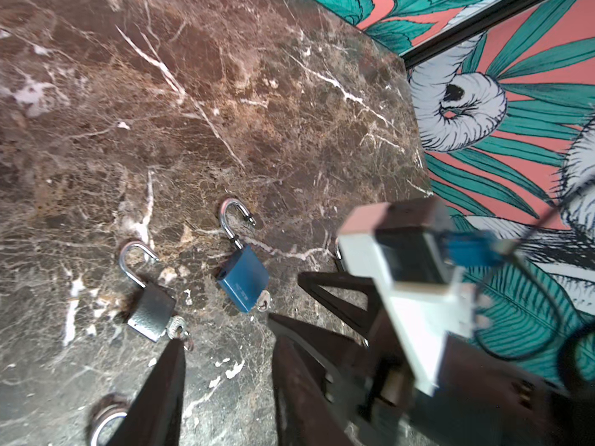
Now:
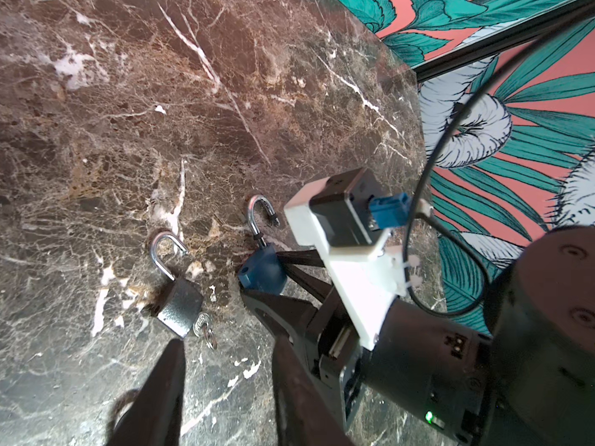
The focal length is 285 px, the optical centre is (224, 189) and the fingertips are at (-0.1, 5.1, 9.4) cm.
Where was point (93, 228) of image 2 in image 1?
[60, 243]
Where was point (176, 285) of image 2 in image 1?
[146, 291]
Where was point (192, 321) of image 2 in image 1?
[164, 325]
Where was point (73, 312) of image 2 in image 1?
[43, 323]
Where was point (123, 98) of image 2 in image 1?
[85, 119]
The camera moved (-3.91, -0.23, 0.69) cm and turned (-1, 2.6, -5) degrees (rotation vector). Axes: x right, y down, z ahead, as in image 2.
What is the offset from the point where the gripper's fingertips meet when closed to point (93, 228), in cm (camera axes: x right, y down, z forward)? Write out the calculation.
Match in image 1: (60, 243)
Lens distortion: small
Corrected for the turn = (60, 243) rotated by (1, -2.6, 5) degrees = (39, 224)
Disparity in x = 39 - 93 = -54 px
Pixels from centre = 39 - 224 = -185 px
Depth = (focal length × move right - pixels from centre × move ahead) / disparity = (285 × (-3.91) - (-185) × 0.69) / (-54) = (-1114.35 - (-127.65)) / (-54) = -986.7 / (-54) = 18.3 cm
Right of the camera ≈ -8.4 cm
Down from the camera ≈ 2.3 cm
Offset = (right, down, depth) - fingertips = (-8.4, 2.3, 18.3) - (-0.1, 5.1, 9.4) = (-8.3, -2.8, 8.9) cm
Between the fingers? no
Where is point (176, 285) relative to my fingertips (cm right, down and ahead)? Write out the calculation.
Match in image 1: (146, 291)
Lens distortion: small
Corrected for the turn = (146, 291) rotated by (1, -2.6, 5) degrees = (124, 279)
Disparity in x = 124 - 176 = -52 px
Pixels from centre = 124 - 224 = -100 px
Depth = (focal length × move right - pixels from centre × move ahead) / disparity = (285 × (-3.91) - (-100) × 0.69) / (-52) = (-1114.35 - (-69)) / (-52) = -1045.35 / (-52) = 20.1 cm
Right of the camera ≈ -3.4 cm
Down from the camera ≈ 6.3 cm
Offset = (right, down, depth) - fingertips = (-3.4, 6.3, 20.1) - (-0.1, 5.1, 9.4) = (-3.3, 1.2, 10.7) cm
Between the fingers? no
